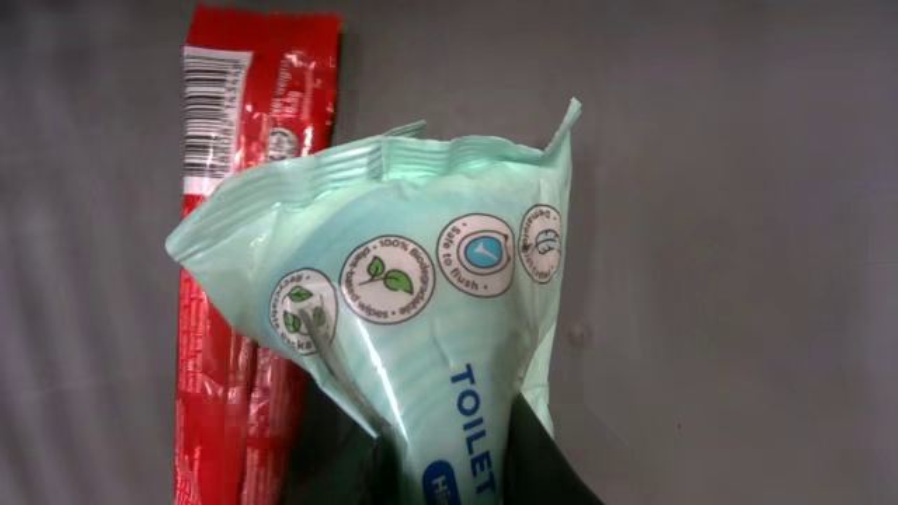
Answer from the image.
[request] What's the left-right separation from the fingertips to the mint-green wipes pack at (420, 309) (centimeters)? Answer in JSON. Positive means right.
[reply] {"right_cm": -0.4}
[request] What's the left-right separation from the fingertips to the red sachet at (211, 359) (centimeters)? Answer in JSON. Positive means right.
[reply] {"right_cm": -5.6}
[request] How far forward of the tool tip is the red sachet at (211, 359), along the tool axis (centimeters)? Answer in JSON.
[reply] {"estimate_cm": 1.4}
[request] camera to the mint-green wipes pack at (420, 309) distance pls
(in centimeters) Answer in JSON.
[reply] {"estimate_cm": 8.0}
